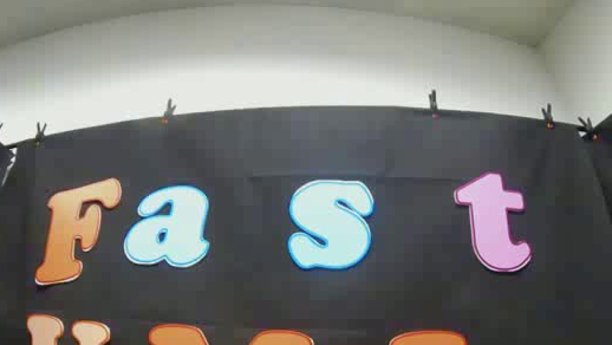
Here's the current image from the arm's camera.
Input: is the point at (x=321, y=51) further away than 400 centimeters from cam
Output: nope
Input: Is the point at (x=308, y=124) farther from the camera than the point at (x=324, y=88), or is it the other way around?
Output: the point at (x=324, y=88)
Input: In this picture, how far from the camera is the point at (x=202, y=167), in cm?
Output: 106.9 centimeters
Input: camera to the point at (x=394, y=83) distance pls
Answer in cm.
Output: 206.7 centimeters
